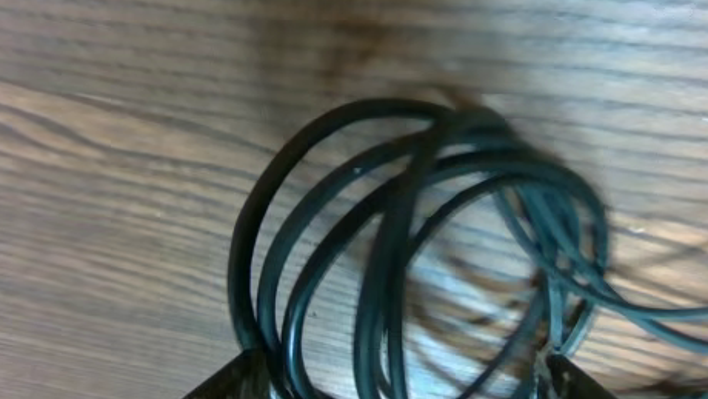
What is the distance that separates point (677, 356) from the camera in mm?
155

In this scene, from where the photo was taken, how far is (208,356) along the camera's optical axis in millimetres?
188

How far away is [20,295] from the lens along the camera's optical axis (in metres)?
0.187

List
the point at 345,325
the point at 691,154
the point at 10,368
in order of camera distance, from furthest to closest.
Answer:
the point at 10,368 → the point at 345,325 → the point at 691,154

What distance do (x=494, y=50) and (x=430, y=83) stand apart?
1.8 centimetres

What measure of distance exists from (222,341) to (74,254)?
56 millimetres

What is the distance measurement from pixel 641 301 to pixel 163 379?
17.2cm

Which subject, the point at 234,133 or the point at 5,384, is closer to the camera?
the point at 234,133

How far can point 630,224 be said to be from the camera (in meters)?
0.137

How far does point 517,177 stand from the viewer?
13.0 centimetres

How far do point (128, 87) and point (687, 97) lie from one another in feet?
0.486

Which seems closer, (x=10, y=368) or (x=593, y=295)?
(x=593, y=295)

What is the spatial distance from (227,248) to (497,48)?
101mm

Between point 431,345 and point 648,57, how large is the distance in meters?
0.110

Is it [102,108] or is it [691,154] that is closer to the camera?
[691,154]

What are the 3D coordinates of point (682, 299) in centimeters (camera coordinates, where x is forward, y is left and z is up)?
(14.5, -10.2, -3.1)

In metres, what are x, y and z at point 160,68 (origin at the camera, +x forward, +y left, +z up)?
(0.139, 0.051, 0.035)

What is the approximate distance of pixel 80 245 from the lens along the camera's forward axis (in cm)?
17.2

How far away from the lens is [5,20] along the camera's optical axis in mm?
141

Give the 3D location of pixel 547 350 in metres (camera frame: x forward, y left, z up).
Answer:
(0.158, -0.063, -0.049)

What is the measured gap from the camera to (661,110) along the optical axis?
12.1 centimetres

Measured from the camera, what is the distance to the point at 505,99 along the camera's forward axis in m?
0.127

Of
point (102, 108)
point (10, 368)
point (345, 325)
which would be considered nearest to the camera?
point (102, 108)
